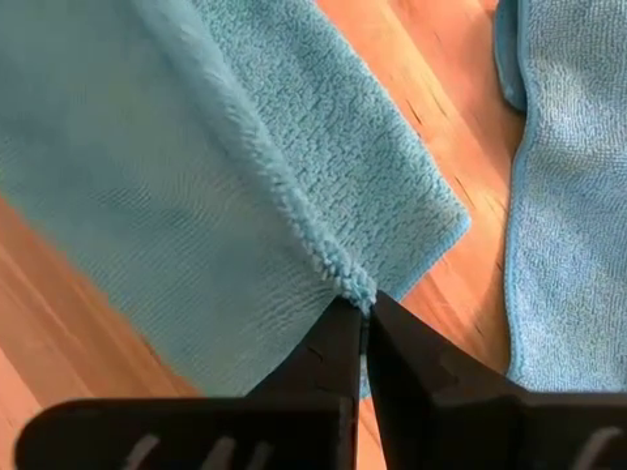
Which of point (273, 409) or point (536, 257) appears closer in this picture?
point (273, 409)

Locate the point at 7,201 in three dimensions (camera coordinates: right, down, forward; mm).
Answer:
(-119, -13, 166)

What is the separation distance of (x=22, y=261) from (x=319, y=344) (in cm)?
14.9

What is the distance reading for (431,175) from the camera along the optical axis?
0.590ft

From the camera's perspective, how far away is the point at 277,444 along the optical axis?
0.117 feet

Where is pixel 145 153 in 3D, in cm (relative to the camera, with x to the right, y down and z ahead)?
(-6.1, -3.0, 15.5)

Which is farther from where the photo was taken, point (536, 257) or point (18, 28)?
point (536, 257)

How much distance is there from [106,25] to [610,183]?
0.738 ft

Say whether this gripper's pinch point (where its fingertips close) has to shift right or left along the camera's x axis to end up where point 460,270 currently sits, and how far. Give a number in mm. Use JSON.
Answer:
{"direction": "right", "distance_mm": 57}

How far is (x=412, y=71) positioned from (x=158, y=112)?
0.396 feet

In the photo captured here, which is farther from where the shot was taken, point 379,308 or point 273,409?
point 379,308

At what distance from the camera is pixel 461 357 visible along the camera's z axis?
6.9 centimetres

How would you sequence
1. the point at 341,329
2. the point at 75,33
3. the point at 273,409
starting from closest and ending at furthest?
the point at 273,409
the point at 341,329
the point at 75,33

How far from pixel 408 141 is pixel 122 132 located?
0.372 ft

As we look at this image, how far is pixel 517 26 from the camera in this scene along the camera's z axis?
0.662 ft

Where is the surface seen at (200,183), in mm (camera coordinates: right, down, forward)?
(-39, -18, 149)

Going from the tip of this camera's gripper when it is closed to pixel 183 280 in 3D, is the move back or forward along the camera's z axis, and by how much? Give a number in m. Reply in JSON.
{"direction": "forward", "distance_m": 0.048}

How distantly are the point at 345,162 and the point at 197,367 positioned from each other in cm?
10.3

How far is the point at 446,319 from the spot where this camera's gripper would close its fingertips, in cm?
10.2

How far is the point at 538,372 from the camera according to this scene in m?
0.19

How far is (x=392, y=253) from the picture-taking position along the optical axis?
0.18 m

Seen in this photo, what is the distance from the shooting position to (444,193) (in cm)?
18.0

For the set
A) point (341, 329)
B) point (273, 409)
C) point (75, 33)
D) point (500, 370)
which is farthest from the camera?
point (500, 370)

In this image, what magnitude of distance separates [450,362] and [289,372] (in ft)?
0.08

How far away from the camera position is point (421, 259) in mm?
181

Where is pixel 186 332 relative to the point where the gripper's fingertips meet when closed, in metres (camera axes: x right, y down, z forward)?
(-0.061, 0.018, 0.051)

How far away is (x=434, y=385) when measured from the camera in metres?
0.06
